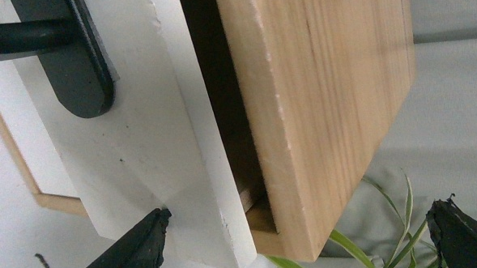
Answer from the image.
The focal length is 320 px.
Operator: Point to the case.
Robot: (325, 63)
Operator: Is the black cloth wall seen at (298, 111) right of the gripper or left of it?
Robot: I can't find the black cloth wall in this picture.
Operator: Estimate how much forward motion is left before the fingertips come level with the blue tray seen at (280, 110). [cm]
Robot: I can't answer that: there isn't a blue tray in the photo.
